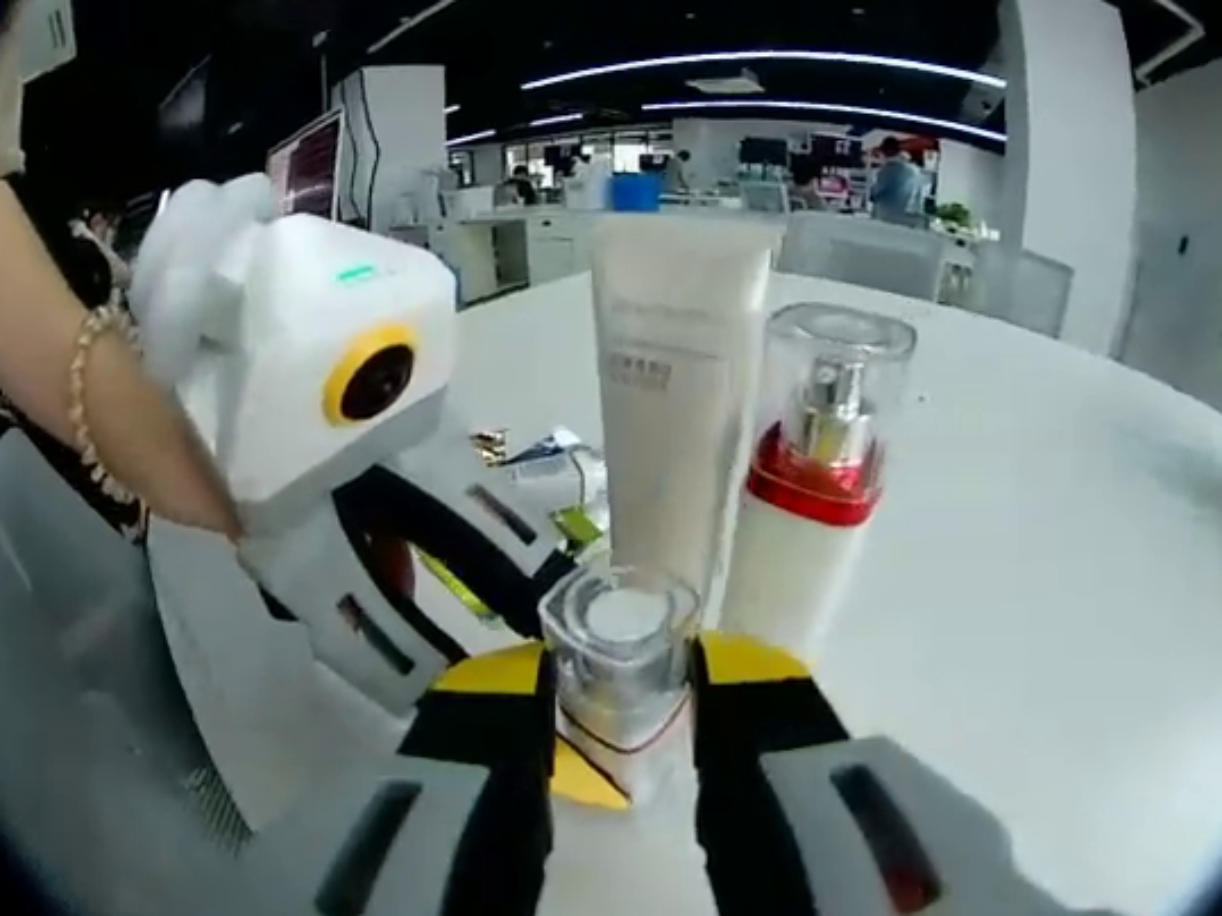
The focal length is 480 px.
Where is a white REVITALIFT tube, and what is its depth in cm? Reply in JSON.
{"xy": [681, 282], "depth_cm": 12.9}
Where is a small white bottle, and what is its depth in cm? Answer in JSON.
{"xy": [837, 361], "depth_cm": 10.7}
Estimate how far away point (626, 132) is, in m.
4.877
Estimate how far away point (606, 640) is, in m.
0.091
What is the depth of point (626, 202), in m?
2.680
